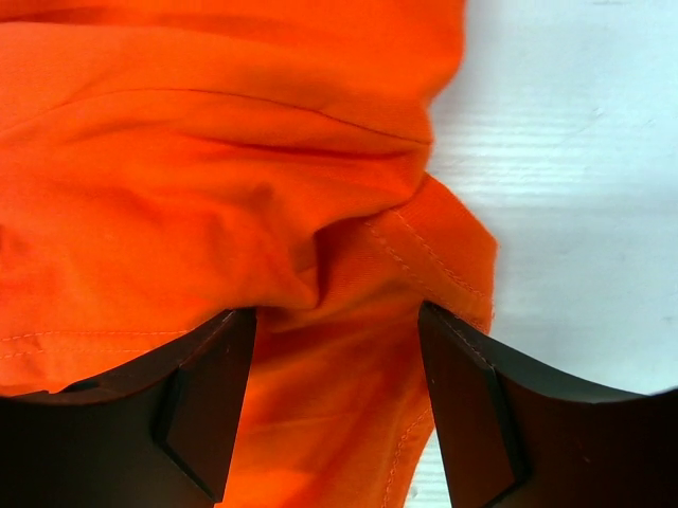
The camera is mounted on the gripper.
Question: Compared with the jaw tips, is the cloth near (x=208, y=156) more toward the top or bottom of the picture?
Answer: The cloth near (x=208, y=156) is closer to the top edge than the jaw tips.

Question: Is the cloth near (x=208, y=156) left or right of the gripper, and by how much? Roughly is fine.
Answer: It comes to 4 centimeters left.

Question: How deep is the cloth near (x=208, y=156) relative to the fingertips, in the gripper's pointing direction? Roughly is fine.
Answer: About 3 centimeters along the axis.

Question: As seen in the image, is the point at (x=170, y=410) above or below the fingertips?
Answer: The point at (x=170, y=410) appears below the fingertips in the image.

